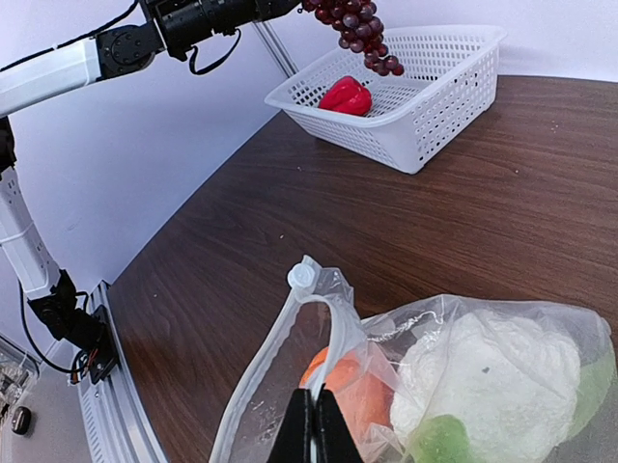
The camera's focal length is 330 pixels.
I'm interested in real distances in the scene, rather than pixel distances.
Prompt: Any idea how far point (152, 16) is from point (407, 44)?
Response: Around 409 millimetres.

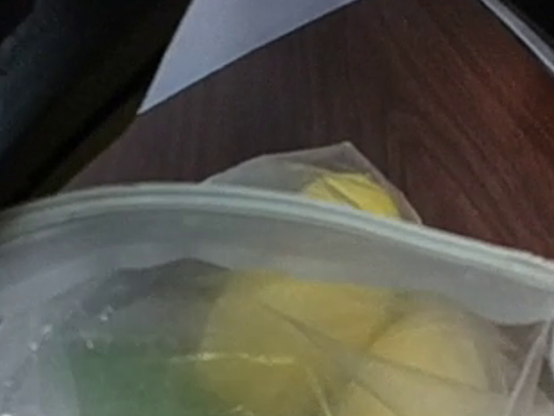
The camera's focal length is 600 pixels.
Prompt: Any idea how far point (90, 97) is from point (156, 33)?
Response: Around 12 millimetres.

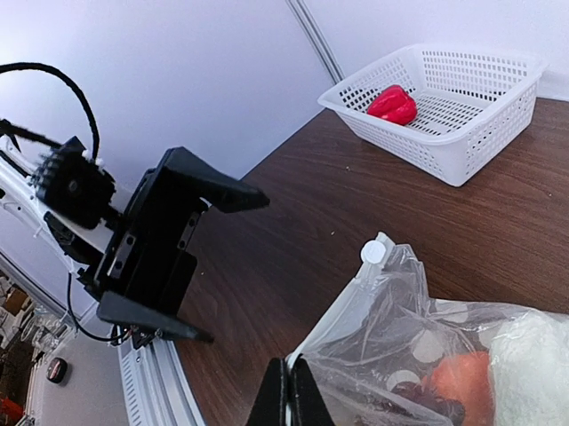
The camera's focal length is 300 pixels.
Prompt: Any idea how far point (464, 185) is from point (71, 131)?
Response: Around 752 millimetres.

